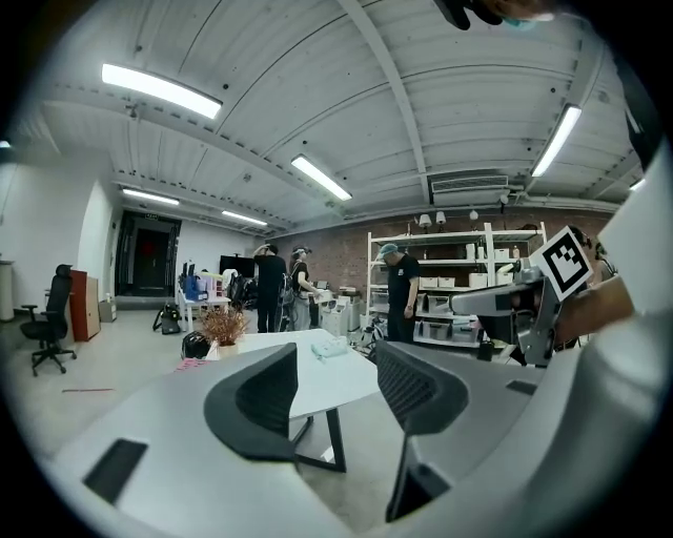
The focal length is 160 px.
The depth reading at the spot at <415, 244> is 2.84 m.
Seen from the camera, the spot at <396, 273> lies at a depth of 1.75 m.
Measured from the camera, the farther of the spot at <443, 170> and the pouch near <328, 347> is the spot at <443, 170>.
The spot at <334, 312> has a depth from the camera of 2.78 m.
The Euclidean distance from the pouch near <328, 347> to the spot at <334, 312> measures 2.09 m.
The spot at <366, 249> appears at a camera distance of 3.58 m.
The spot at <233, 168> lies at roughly 2.13 m from the camera.
